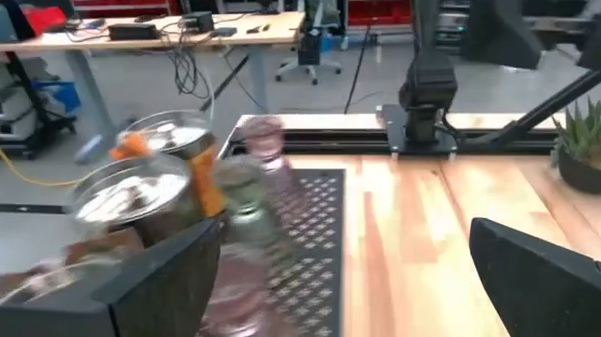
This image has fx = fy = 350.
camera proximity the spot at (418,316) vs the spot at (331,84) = the spot at (418,316)
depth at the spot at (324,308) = 40 cm
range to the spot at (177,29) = 200 cm
